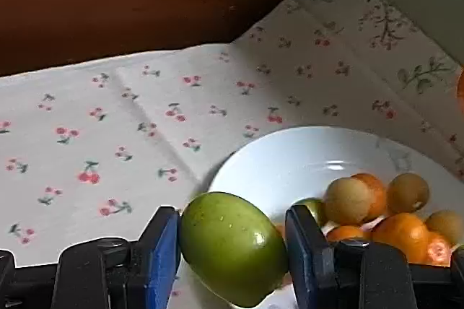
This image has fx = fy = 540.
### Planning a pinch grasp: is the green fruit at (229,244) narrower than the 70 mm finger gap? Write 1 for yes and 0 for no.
1

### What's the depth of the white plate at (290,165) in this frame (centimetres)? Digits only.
34.9

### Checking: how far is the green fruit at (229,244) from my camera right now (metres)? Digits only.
0.136

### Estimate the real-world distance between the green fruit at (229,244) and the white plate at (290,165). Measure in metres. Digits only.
0.217

